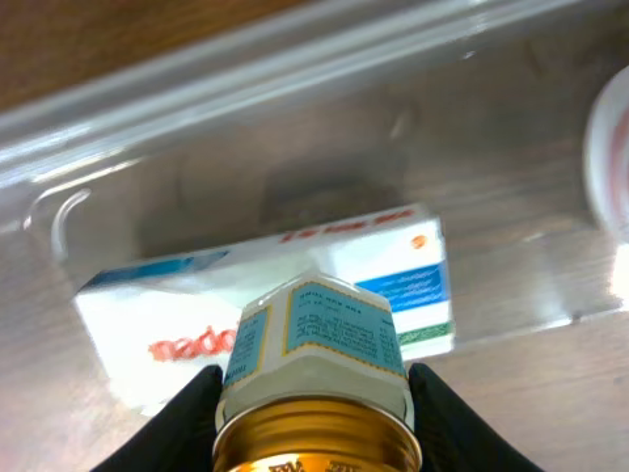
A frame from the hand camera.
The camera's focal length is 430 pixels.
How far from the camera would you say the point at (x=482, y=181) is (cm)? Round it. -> 15 centimetres
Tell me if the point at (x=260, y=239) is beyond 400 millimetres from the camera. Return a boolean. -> false
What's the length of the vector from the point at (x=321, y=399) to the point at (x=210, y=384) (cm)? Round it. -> 3 centimetres
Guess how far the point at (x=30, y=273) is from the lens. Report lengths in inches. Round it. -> 7 inches
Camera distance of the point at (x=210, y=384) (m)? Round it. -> 0.08 metres
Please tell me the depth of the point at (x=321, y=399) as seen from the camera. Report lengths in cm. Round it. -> 7 centimetres
